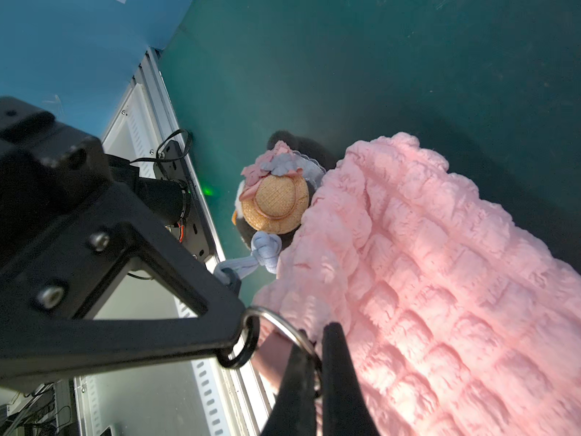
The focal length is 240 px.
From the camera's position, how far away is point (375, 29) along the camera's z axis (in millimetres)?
224

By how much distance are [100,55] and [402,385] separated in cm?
65.4

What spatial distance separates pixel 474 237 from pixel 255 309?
11.9cm

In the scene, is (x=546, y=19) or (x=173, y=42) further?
(x=173, y=42)

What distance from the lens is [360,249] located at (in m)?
0.15

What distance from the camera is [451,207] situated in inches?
5.11

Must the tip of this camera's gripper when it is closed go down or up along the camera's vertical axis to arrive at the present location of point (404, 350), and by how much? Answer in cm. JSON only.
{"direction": "down", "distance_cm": 2.8}

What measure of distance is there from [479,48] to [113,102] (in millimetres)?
669

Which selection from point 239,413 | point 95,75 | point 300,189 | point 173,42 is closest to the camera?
point 300,189

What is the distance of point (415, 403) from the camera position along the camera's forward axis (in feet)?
0.46

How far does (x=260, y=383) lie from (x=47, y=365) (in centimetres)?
26.6

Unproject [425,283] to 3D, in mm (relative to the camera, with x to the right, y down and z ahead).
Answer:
(81, 36, 142)

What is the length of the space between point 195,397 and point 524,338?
1.290ft

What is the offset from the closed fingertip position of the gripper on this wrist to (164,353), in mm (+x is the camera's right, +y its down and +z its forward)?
(-48, -5, -11)

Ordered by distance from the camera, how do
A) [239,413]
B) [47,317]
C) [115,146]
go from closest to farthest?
[47,317] < [239,413] < [115,146]

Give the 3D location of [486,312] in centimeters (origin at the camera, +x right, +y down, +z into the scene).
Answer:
(10.3, 4.6, 12.3)

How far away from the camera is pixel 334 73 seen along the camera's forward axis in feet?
0.81

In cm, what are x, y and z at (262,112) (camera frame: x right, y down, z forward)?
(-3.4, -12.4, 30.4)

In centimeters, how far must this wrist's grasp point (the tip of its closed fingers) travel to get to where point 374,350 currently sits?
7.6

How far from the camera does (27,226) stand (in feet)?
0.29

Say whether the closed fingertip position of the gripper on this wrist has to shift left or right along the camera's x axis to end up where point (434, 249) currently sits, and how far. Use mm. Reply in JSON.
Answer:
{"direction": "right", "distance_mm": 76}

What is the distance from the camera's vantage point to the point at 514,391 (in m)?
0.12

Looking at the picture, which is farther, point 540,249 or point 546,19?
point 546,19

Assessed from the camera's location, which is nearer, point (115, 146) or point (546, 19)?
point (546, 19)

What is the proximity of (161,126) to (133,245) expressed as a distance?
1.343ft

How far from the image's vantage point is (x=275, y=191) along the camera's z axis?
0.612ft

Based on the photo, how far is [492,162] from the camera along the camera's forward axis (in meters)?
0.17
